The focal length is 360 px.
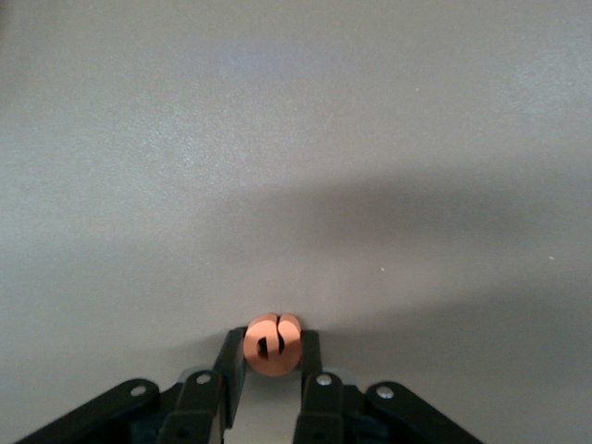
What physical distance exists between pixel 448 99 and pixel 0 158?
0.196 meters

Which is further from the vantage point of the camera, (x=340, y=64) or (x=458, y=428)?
(x=340, y=64)

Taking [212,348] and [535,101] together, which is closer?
[535,101]

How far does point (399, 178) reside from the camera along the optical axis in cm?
14.7

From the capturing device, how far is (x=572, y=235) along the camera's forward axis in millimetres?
145

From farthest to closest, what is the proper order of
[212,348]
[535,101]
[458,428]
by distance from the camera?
[212,348] > [535,101] > [458,428]

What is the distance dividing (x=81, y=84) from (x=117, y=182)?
4.4cm

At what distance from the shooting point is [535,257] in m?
0.147

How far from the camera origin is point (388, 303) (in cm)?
15.4

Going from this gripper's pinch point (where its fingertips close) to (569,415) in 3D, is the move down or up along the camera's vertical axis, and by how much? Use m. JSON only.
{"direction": "down", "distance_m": 0.023}

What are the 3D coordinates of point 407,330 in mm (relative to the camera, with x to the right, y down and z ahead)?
(47, 46, 155)

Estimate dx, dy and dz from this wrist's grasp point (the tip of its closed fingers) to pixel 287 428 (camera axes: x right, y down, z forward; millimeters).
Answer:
(6, 35, 1)

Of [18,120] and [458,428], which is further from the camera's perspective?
[18,120]

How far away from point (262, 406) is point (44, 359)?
10.7 centimetres

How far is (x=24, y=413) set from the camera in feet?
0.573

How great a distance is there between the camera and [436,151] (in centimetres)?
14.5

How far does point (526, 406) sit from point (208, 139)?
0.589 feet

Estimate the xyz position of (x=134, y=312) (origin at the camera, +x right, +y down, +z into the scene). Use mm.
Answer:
(-75, 41, 164)

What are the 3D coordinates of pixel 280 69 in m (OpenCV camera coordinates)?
(-0.007, -0.063, 0.146)

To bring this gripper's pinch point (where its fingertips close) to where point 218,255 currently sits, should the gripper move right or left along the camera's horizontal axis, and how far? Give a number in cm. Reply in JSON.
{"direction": "left", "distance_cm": 2.4}

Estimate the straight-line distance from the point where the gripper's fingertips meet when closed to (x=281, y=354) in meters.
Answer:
0.017

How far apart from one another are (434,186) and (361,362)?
82 millimetres

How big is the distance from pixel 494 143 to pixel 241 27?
0.370ft

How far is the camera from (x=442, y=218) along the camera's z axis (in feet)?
0.485

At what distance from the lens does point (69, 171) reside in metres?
0.158

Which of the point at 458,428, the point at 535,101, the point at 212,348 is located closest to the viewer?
the point at 458,428

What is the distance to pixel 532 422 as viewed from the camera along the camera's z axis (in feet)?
0.509
